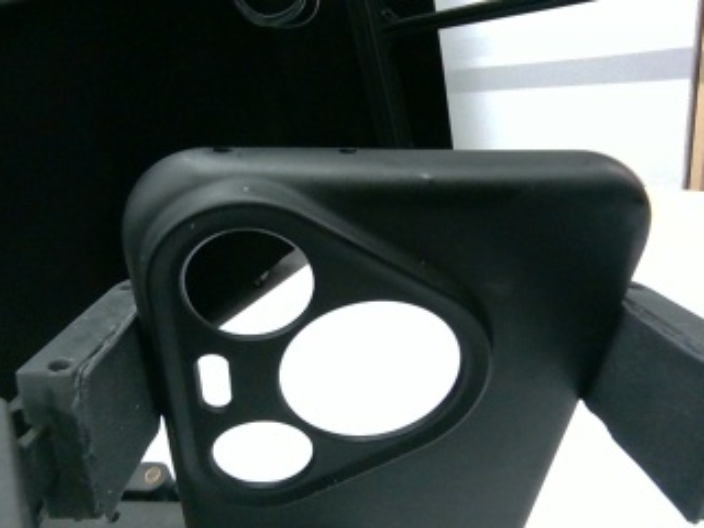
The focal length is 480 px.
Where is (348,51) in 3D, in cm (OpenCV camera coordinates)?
(-1.1, -65.5, 147.1)

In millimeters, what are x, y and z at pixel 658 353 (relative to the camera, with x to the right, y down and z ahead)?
(46, 13, 73)

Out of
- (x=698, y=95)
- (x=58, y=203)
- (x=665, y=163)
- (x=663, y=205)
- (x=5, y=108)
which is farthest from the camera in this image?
(x=665, y=163)

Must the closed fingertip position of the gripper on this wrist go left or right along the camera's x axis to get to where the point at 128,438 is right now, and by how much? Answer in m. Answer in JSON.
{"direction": "left", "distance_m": 0.039}

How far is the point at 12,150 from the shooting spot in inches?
38.27

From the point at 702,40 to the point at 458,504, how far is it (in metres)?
1.447

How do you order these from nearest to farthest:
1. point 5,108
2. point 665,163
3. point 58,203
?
point 5,108 → point 58,203 → point 665,163

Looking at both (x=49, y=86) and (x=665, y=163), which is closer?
(x=49, y=86)

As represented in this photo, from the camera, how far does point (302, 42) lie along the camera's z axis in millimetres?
1380

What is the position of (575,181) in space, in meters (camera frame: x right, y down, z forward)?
(0.033, -0.012, 0.072)

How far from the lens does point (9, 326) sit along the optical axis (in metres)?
1.047

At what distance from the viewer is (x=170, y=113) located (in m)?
1.187

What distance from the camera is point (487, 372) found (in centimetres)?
8.2

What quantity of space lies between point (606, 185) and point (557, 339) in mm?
26

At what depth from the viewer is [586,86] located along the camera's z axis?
1.367 metres

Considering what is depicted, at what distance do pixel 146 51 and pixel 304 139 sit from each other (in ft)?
1.678

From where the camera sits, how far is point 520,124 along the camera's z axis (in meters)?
1.565

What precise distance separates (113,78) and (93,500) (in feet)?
4.031

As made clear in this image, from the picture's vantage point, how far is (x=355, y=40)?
1.423m

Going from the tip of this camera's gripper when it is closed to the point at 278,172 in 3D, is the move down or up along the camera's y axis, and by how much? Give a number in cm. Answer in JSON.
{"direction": "up", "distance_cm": 2.0}

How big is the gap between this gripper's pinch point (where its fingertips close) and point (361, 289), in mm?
40

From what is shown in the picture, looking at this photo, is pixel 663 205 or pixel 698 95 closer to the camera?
pixel 663 205

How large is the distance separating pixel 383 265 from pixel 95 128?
121.2cm

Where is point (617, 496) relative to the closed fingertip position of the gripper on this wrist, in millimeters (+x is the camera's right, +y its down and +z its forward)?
(120, 102, 115)

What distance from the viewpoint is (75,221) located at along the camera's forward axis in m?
1.088

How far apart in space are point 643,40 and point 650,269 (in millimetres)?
1147

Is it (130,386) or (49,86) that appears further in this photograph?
(49,86)
